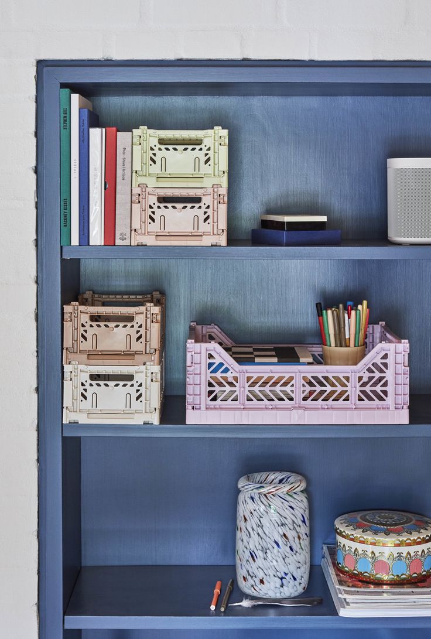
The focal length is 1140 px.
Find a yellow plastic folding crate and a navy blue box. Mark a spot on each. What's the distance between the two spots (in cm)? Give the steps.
Yellow plastic folding crate: pixel (180, 157), depth ≈ 202.6 cm
Navy blue box: pixel (295, 237), depth ≈ 202.6 cm
Difference in the image plane ≈ 24.9 cm
Depth difference = 202.6 − 202.6 = 0.0 cm
Total distance = √(difference in the image plane² + depth difference²) = √(24.9² + 0.0²) = 24.9 cm
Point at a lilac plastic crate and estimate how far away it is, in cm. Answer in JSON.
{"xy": [297, 383], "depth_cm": 205.1}
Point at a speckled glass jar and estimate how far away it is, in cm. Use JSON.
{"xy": [272, 535], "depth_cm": 212.1}
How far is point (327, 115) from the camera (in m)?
2.21
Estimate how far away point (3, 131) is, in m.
1.97
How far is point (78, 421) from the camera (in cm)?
203.3
